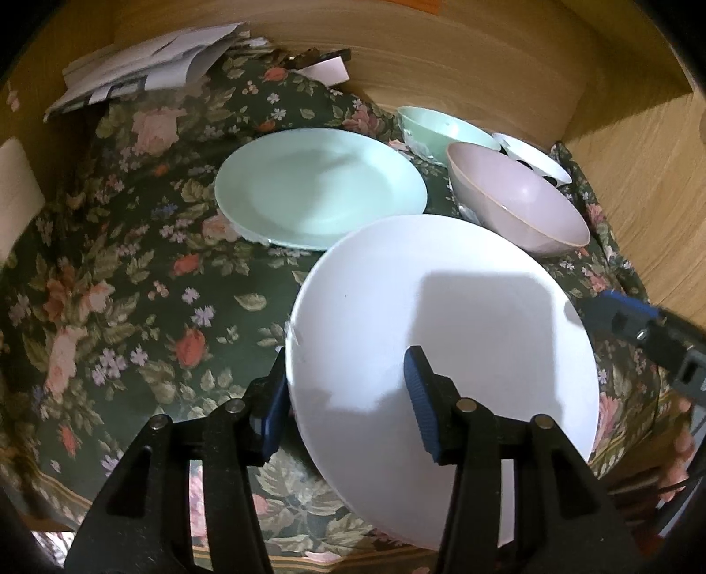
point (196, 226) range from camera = 7 in
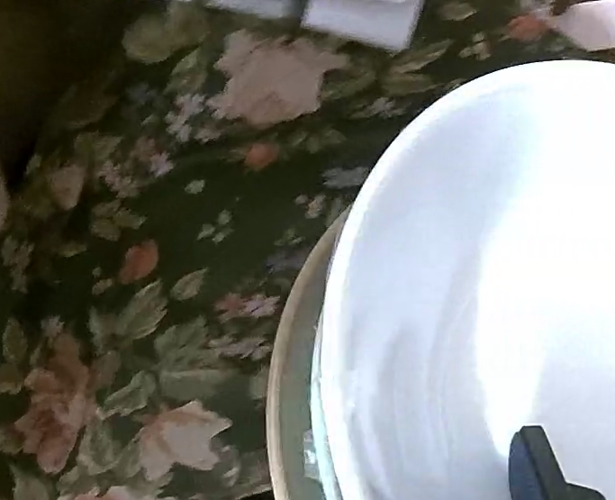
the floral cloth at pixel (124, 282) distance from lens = 10 in
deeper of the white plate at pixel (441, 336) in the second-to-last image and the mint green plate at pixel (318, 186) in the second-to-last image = the mint green plate
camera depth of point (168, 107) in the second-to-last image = 7 in
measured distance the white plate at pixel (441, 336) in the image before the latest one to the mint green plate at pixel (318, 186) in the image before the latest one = 7 in
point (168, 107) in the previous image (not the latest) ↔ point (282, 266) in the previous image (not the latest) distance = 8 in
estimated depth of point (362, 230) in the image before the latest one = 6 in
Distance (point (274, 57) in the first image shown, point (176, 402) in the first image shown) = 12 in
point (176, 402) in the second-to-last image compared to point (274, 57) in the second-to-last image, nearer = point (176, 402) in the second-to-last image
